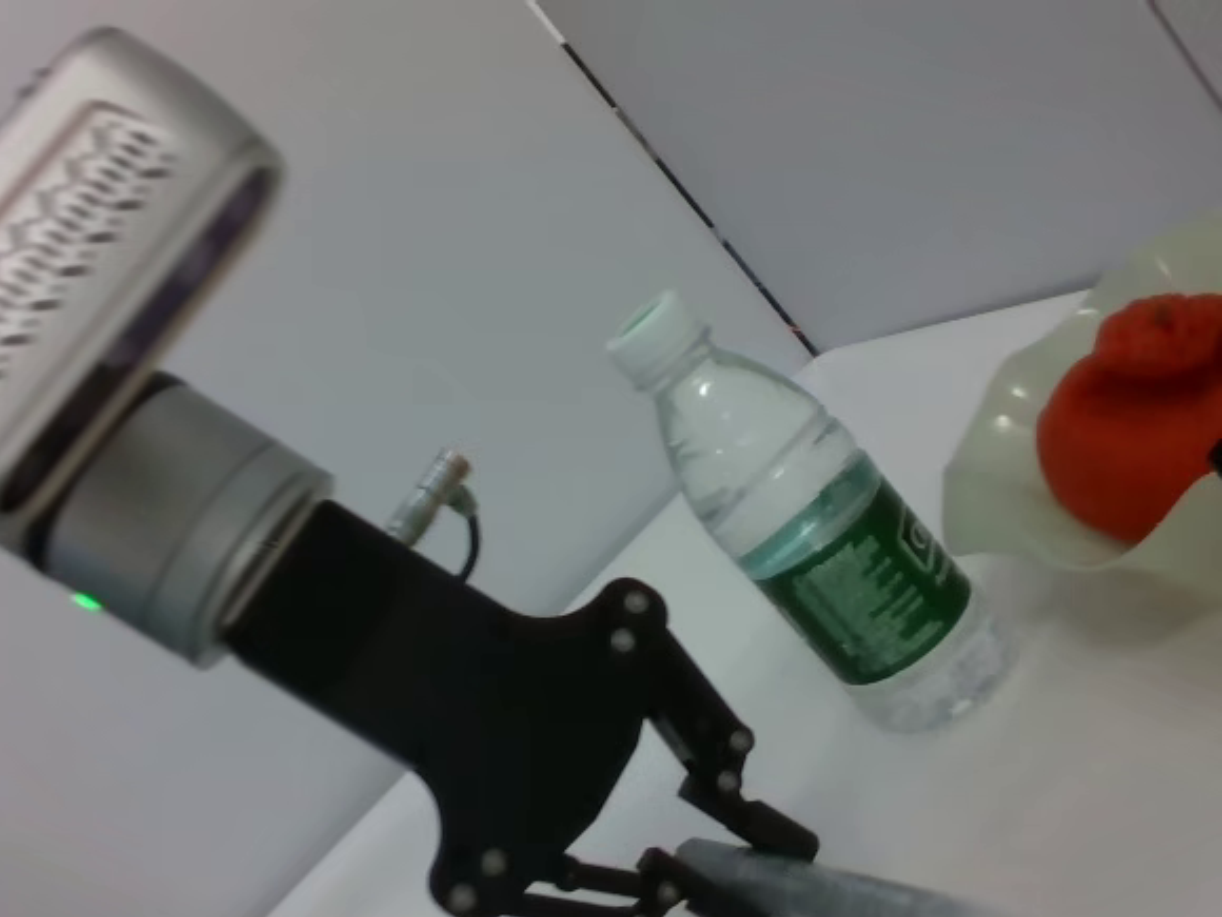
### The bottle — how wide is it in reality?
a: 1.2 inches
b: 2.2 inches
b

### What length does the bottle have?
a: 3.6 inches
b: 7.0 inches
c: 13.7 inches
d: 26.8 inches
b

